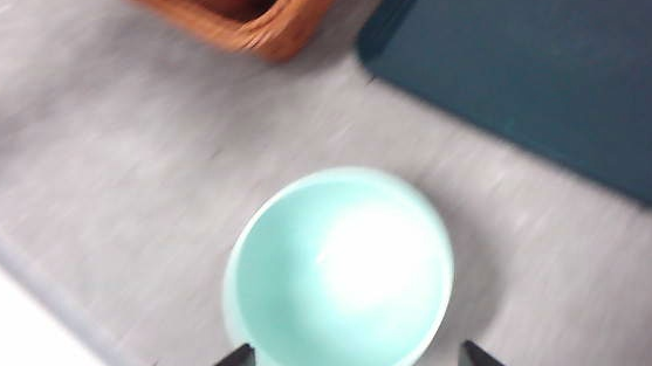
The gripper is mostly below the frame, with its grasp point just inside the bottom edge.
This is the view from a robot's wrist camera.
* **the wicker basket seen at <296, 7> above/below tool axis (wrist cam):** Up: 8 cm.
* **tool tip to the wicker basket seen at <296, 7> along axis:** 25 cm.
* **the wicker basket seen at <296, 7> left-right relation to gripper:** Left.
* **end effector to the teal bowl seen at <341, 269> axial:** 20 cm.
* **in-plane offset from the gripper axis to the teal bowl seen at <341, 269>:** Left: 1 cm, then down: 7 cm.
